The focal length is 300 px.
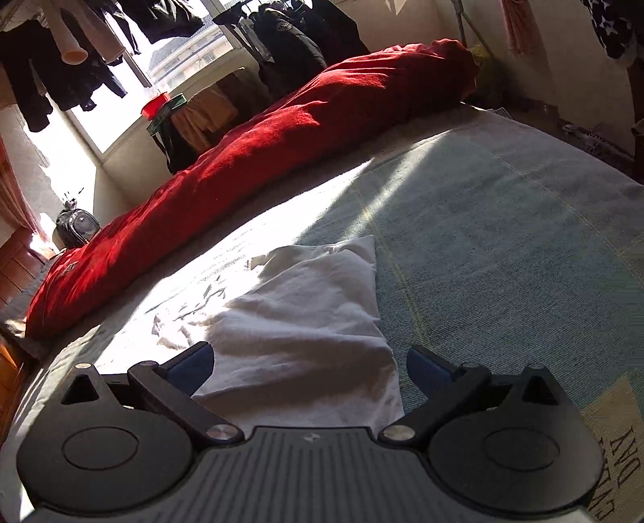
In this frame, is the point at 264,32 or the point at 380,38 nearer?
the point at 264,32

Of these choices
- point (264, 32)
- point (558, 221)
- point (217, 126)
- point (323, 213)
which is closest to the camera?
point (558, 221)

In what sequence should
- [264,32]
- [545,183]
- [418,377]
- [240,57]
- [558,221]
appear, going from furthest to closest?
[240,57]
[264,32]
[545,183]
[558,221]
[418,377]

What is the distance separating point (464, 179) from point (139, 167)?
2.615 m

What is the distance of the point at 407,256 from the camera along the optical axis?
277 millimetres

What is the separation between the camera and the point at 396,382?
18.9 centimetres

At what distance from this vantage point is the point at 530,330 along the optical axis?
0.536 feet

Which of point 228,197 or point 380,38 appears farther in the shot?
point 380,38

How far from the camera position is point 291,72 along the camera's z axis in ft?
3.957

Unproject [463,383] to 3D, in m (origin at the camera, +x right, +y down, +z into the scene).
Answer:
(0.045, 0.031, 0.076)

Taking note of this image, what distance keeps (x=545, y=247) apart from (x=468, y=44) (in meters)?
2.271

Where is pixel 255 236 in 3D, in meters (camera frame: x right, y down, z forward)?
(-0.088, -0.064, 0.469)

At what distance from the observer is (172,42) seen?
1.613m

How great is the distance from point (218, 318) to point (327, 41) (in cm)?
172.8

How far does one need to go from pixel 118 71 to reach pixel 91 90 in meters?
0.562

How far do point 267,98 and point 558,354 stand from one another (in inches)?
77.41

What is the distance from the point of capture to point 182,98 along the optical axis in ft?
4.582

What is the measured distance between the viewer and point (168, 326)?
0.408 meters

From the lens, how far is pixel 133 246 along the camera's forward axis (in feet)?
2.160

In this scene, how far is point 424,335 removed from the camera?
0.209 meters

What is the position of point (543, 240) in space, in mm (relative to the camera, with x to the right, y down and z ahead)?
(201, -31, 201)

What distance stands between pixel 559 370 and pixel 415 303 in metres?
0.128
